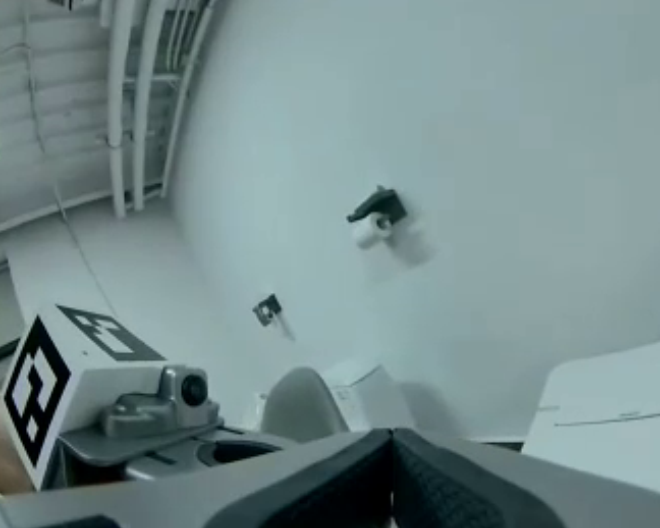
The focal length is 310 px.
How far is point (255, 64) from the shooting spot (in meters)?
1.296

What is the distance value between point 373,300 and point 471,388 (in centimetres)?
50.6

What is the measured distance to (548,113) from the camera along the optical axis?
55.5 centimetres

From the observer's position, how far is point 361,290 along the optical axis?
4.081ft

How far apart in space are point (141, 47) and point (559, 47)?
189.9 cm

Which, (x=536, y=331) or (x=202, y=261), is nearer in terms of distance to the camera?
(x=536, y=331)

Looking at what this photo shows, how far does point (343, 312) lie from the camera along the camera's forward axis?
138.8 cm

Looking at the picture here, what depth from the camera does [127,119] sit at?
1.914 metres

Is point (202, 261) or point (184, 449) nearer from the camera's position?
point (184, 449)

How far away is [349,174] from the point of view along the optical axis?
3.579 ft

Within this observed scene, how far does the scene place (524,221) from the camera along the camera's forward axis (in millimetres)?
682

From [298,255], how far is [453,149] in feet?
3.012

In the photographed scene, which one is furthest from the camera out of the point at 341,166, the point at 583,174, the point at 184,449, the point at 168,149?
the point at 168,149

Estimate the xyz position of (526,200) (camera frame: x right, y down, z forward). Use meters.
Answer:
(0.484, -0.166, 0.662)

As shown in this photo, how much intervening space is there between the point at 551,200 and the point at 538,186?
0.046 metres

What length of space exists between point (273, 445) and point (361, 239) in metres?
0.851

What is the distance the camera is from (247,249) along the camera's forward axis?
6.261 feet

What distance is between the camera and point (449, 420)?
1120 mm

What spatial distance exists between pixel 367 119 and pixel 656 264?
3.001 ft

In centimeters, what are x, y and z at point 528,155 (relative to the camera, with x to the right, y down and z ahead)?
(46.8, -27.1, 62.4)

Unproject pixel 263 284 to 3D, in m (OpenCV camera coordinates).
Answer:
(-0.404, 0.122, 1.892)

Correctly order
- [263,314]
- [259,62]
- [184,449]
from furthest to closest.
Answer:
1. [263,314]
2. [259,62]
3. [184,449]

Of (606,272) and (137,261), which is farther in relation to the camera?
(137,261)
